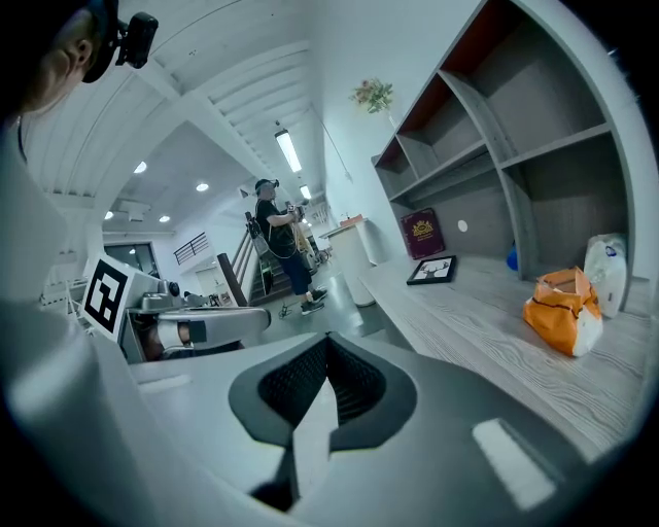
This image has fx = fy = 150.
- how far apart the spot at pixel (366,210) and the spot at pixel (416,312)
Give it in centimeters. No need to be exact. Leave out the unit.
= 150
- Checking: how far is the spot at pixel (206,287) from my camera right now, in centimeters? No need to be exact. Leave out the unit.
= 364
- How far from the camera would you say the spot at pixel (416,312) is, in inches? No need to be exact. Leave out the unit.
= 14
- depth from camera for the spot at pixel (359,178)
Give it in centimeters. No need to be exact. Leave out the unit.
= 143
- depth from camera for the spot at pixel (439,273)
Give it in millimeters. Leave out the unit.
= 469
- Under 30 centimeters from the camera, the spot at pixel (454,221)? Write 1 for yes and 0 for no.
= 0
